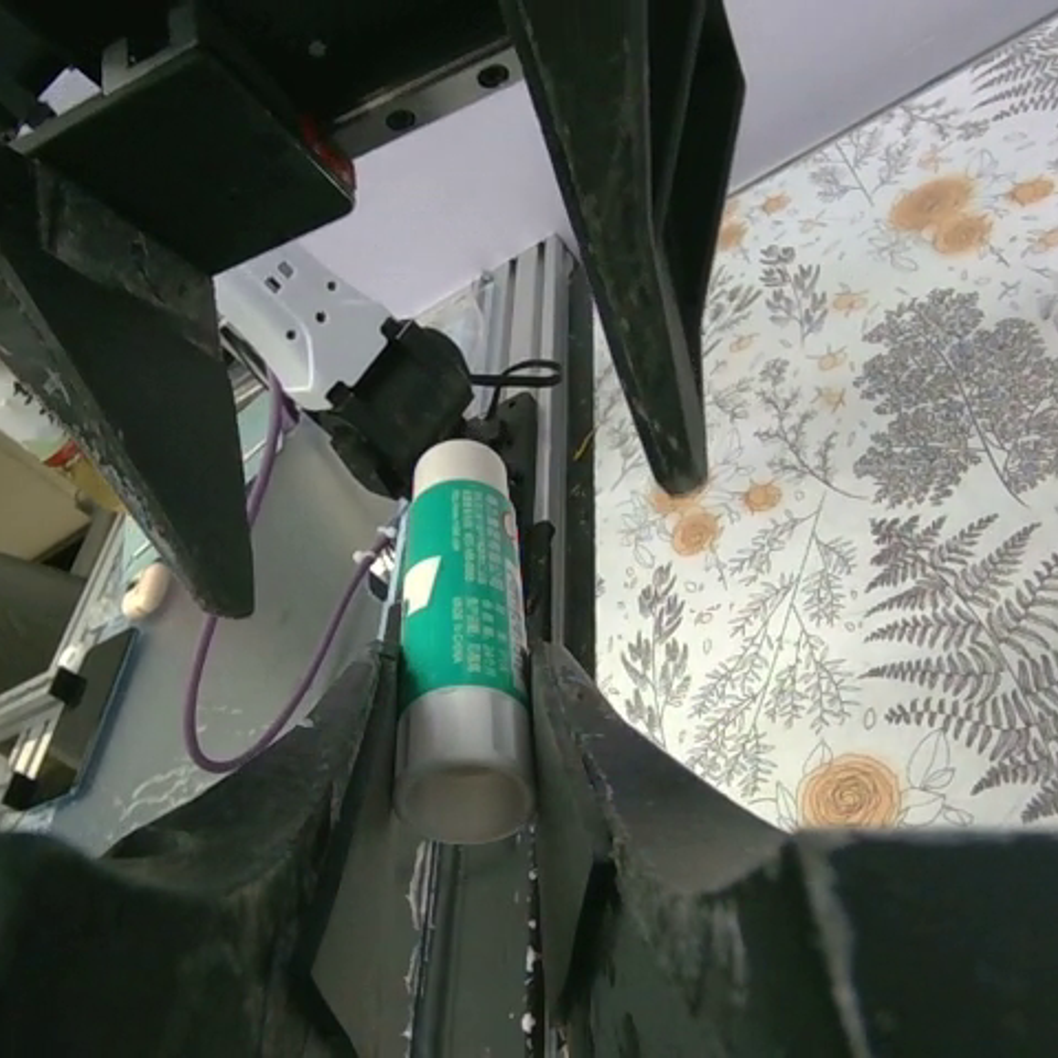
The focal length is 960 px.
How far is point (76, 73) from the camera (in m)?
0.174
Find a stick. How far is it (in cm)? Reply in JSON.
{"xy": [463, 631], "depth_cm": 13.7}
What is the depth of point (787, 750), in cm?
39.8
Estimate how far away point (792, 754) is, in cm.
39.6
